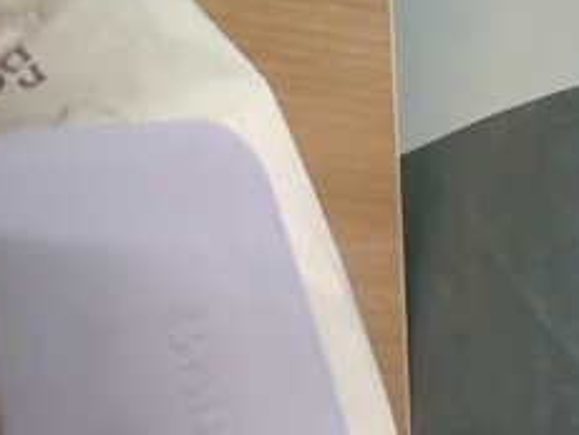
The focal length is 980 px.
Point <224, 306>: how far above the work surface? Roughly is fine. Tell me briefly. Point <224, 306> is 80 mm above the work surface.
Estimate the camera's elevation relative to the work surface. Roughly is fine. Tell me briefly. The camera is 202 mm above the work surface.
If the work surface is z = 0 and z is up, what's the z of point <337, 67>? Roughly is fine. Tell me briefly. Point <337, 67> is 0 mm above the work surface.
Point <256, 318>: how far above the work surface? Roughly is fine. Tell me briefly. Measured up from the work surface, point <256, 318> is at 80 mm.
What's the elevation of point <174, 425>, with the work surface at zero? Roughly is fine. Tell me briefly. Relative to the work surface, the height of point <174, 425> is 79 mm.
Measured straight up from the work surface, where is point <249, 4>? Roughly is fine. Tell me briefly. Relative to the work surface, the height of point <249, 4> is 0 mm.
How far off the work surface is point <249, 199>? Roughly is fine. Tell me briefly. Measured up from the work surface, point <249, 199> is at 81 mm.
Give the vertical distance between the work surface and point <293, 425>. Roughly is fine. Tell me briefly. Measured up from the work surface, point <293, 425> is at 79 mm.
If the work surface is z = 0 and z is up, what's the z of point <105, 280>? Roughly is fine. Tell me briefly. Relative to the work surface, the height of point <105, 280> is 79 mm.
